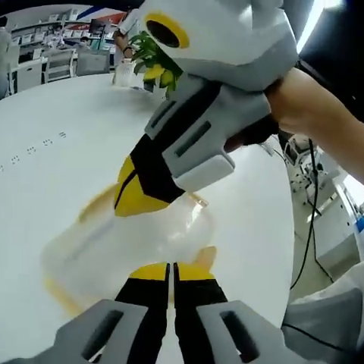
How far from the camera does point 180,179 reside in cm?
8.1

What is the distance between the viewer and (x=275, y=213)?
0.368 m

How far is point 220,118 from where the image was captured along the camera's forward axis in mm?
71

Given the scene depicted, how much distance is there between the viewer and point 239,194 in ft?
1.169

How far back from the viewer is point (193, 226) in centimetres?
24.8

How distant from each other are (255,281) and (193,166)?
25.1 cm

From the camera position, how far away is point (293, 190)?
98.19 inches

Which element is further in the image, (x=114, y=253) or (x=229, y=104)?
(x=114, y=253)

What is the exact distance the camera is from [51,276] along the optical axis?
0.375ft

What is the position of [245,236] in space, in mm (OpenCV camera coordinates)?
(121, 102, 274)

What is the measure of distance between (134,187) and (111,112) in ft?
1.355

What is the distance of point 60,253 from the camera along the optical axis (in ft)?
0.456

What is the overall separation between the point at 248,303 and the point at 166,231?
0.179 metres

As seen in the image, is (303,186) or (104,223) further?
(303,186)

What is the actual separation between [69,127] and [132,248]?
0.318 m

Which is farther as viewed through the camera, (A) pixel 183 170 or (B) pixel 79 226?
(B) pixel 79 226

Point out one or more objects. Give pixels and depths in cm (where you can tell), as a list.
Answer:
- potted plant (159, 65): 35.3 cm
- yellow latch (206, 256): 22.0 cm
- clear plastic container (111, 241)
- white table (0, 205)

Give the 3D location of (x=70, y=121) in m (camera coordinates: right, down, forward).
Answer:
(-0.282, -0.159, 0.316)
